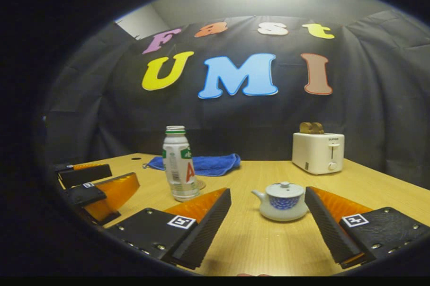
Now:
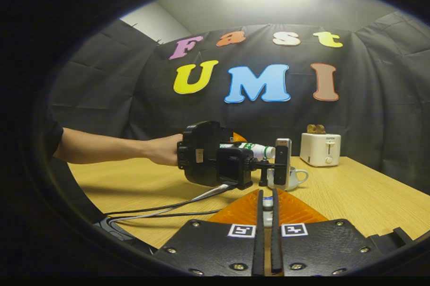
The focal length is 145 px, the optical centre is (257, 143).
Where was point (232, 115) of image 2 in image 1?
[208, 113]
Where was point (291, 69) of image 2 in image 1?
[278, 59]
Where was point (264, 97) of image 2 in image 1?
[245, 90]
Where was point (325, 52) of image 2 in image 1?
[315, 43]
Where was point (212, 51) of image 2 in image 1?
[189, 43]
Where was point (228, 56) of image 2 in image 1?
[205, 47]
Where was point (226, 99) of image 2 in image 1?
[200, 95]
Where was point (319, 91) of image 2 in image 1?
[311, 84]
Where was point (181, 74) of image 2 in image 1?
[152, 68]
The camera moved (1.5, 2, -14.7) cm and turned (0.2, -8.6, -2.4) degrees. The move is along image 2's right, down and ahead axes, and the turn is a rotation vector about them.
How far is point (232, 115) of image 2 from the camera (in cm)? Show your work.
In image 1: (208, 113)
Lens distortion: too large to triangulate
Depth ≈ 78.3 cm
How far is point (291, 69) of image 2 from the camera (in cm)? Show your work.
In image 1: (278, 59)
Lens distortion: too large to triangulate
Depth ≈ 73.3 cm
